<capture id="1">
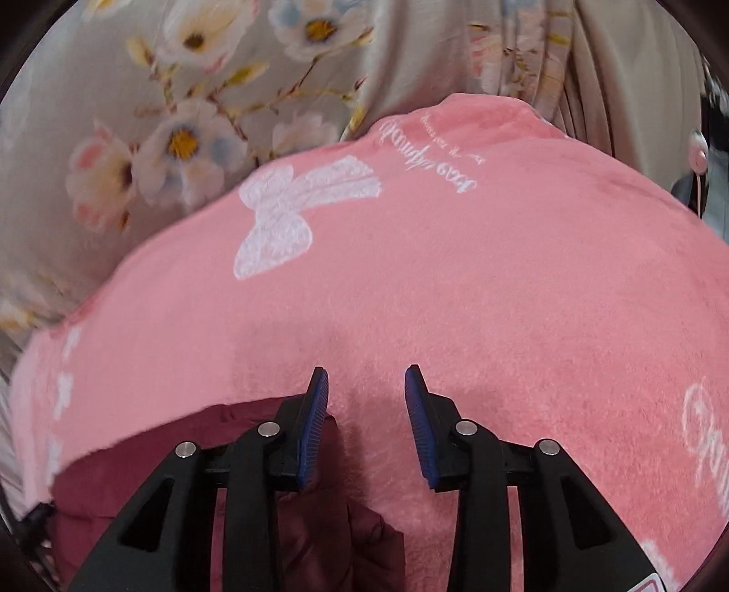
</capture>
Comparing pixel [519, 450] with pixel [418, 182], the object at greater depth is pixel [418, 182].
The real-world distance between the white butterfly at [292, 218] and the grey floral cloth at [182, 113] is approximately 293 millimetres.
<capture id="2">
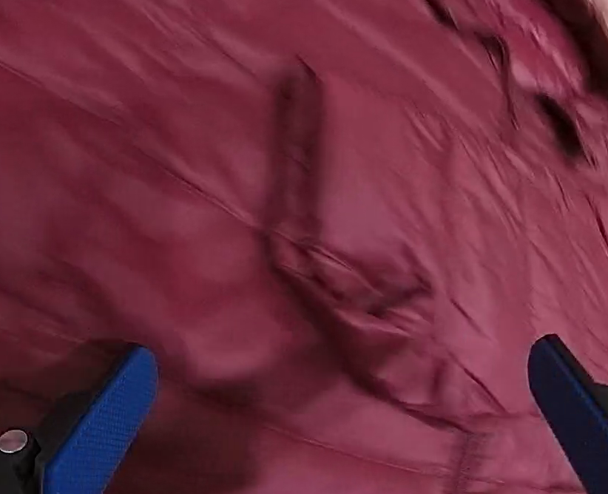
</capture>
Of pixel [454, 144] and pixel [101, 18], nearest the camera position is pixel [101, 18].
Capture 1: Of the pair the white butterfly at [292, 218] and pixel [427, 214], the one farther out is the white butterfly at [292, 218].
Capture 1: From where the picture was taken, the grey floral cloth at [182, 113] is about 309 millimetres away.
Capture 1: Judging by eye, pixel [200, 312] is 286 millimetres from the camera.
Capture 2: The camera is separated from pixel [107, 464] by 84 millimetres.
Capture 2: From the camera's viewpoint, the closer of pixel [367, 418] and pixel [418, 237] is pixel [367, 418].
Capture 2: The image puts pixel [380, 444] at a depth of 148 millimetres.
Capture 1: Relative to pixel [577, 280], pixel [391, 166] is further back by 212 millimetres.
